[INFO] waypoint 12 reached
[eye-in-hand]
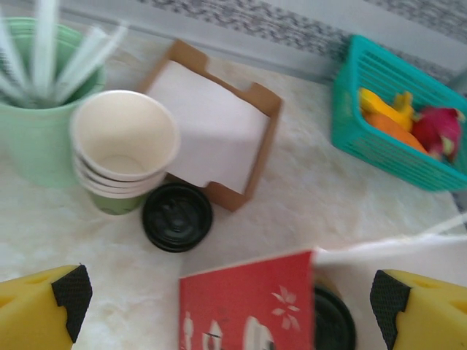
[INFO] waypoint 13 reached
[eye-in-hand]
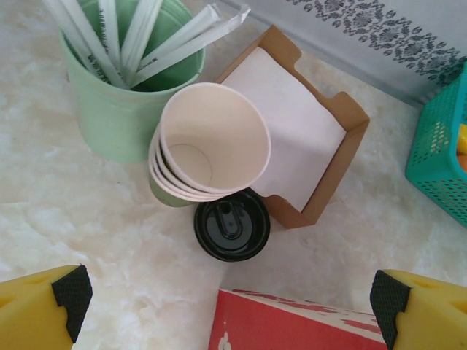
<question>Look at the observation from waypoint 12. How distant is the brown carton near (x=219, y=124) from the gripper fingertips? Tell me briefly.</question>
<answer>Approximately 401 millimetres.</answer>
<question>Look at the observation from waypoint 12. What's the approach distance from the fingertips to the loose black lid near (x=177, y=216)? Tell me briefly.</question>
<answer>Something like 245 millimetres.</answer>
